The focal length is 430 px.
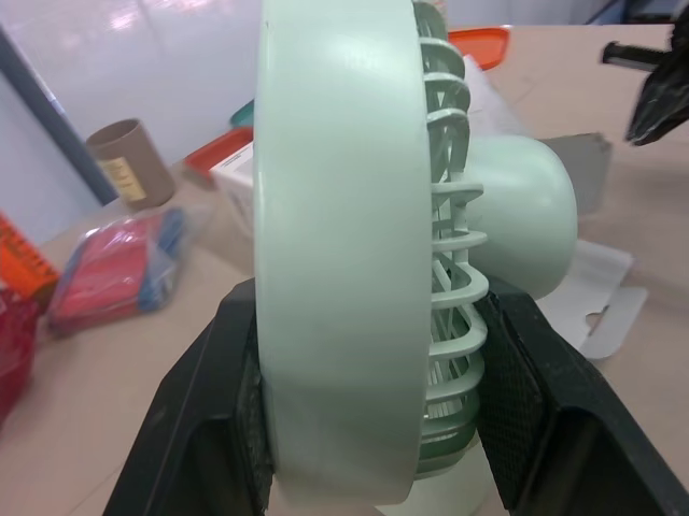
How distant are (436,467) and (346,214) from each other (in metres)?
0.05

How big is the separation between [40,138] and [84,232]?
0.829 ft

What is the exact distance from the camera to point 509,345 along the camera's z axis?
6.4 centimetres

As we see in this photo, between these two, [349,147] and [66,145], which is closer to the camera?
[349,147]

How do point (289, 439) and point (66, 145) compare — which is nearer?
point (289, 439)

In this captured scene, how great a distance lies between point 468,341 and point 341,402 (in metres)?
0.02

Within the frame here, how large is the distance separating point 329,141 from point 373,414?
0.04 metres

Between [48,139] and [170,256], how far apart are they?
44.9 cm

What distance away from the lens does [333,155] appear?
0.06m

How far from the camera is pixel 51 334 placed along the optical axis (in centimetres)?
43.7

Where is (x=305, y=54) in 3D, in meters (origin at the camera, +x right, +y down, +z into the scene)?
(-0.006, -0.031, 0.064)

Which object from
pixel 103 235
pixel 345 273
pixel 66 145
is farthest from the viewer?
pixel 66 145

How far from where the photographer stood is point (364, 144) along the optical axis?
60 millimetres

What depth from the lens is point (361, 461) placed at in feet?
0.21

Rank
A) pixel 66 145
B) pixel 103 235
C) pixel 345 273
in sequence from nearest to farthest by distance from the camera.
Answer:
pixel 345 273, pixel 103 235, pixel 66 145

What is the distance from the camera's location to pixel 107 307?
425 millimetres

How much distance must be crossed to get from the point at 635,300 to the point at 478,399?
27.6 cm

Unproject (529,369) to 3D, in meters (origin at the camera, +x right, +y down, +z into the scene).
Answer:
(0.026, 0.016, 0.060)

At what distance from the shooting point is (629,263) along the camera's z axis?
31.0cm

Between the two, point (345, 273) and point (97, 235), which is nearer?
point (345, 273)

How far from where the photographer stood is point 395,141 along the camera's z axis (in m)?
0.06

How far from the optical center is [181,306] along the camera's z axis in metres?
0.41

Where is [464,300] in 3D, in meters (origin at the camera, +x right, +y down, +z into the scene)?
(0.019, 0.007, 0.067)
